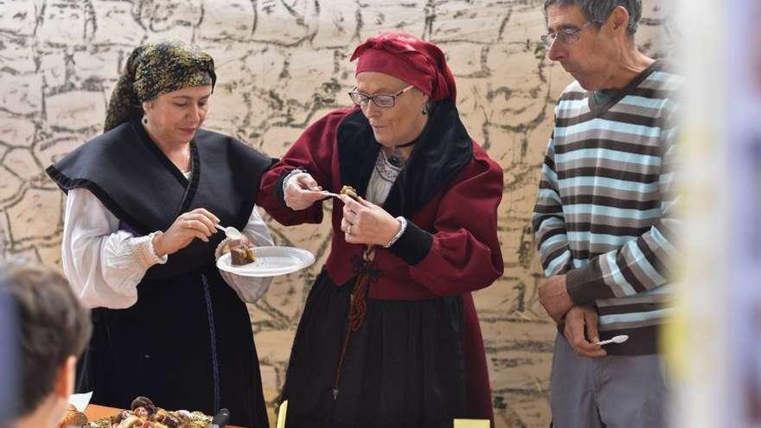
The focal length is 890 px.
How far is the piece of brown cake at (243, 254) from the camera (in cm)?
295.5
